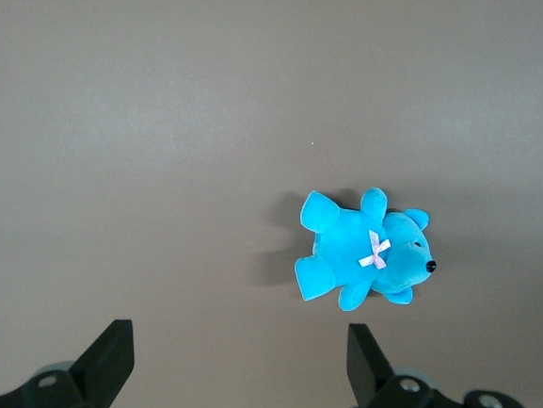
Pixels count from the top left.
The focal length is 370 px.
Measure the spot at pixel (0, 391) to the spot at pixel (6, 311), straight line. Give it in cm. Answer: The segment joining the spot at pixel (0, 391) and the spot at pixel (6, 311) has a length of 17.6 cm.
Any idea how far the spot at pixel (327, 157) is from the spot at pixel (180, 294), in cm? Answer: A straight line from the spot at pixel (327, 157) to the spot at pixel (180, 294) would be 31.0 cm long.
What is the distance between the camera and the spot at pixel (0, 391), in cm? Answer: The distance between the lens and the spot at pixel (0, 391) is 63.3 cm.
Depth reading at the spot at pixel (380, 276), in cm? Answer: From where the picture was taken, the spot at pixel (380, 276) is about 52.2 cm away.
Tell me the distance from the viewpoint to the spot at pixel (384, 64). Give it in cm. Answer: From the lens, the spot at pixel (384, 64) is about 51.5 cm away.
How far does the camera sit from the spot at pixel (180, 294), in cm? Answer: The camera is separated from the spot at pixel (180, 294) by 57.0 cm.
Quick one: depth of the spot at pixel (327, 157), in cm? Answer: The spot at pixel (327, 157) appears at a camera distance of 53.4 cm.
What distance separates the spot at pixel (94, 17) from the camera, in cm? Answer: The distance from the camera to the spot at pixel (94, 17) is 50.8 cm.
